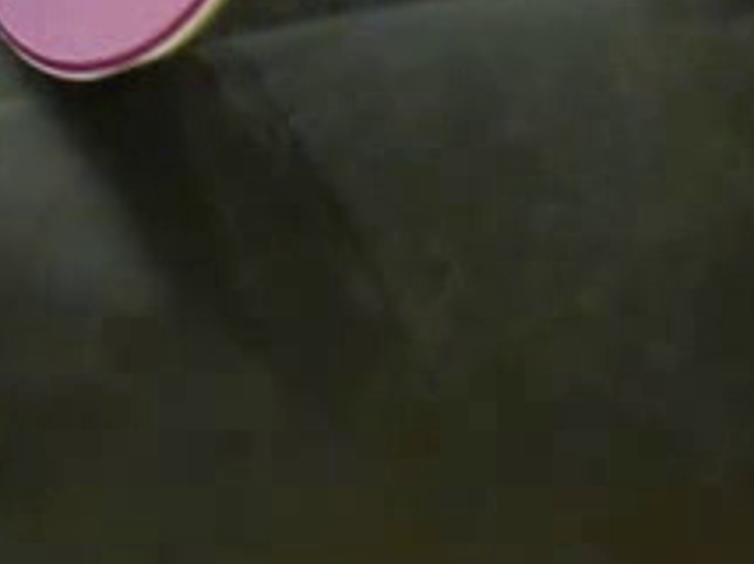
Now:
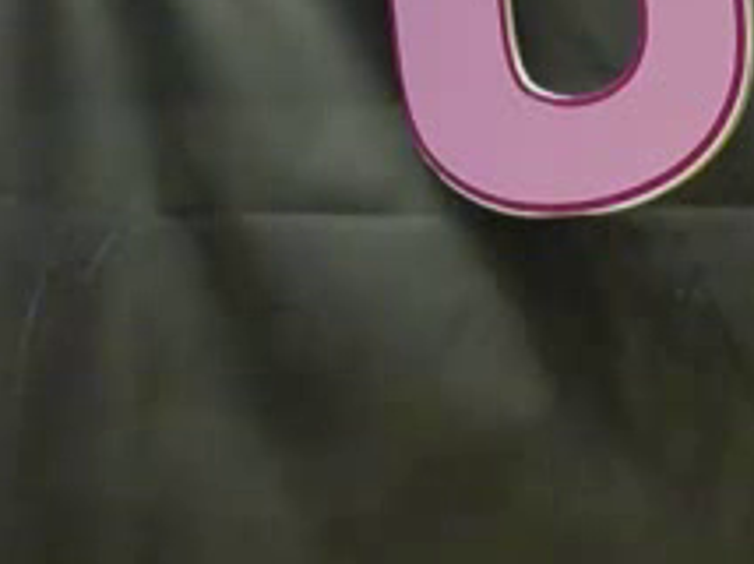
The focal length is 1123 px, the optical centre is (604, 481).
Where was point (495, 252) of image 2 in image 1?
[80, 127]
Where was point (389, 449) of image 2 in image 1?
out of view
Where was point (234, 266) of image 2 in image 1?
out of view
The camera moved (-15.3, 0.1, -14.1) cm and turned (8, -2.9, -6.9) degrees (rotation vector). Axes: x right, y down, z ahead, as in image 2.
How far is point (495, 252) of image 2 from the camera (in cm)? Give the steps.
Match in image 1: (80, 127)
Lens distortion: too large to triangulate
Depth by eye ≈ 67.4 cm
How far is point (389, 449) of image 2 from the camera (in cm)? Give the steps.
Match in image 1: out of view, so can't triangulate
Depth by eye ≈ 69.1 cm
